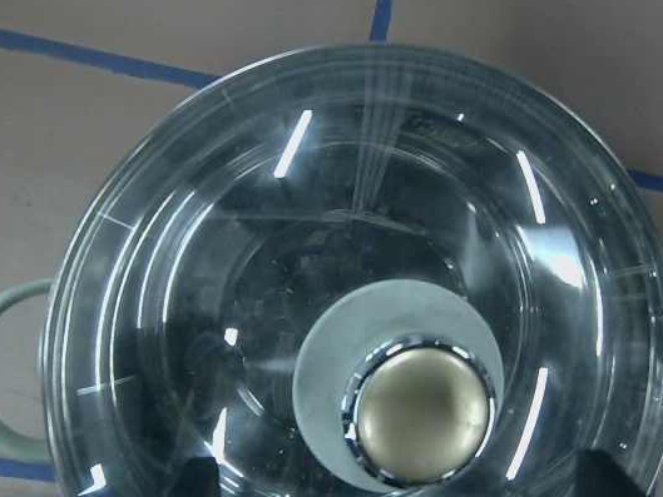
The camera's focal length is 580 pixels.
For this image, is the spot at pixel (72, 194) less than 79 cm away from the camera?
yes
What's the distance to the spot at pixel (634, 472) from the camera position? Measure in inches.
Depth: 9 in.
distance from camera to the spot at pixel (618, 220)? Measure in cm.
Estimated at 22 cm.
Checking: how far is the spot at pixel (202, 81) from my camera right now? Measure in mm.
Estimated at 336 mm.
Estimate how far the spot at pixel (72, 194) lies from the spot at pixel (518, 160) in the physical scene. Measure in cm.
24 cm or so.
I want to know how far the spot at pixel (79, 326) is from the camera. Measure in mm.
Close to 210 mm.
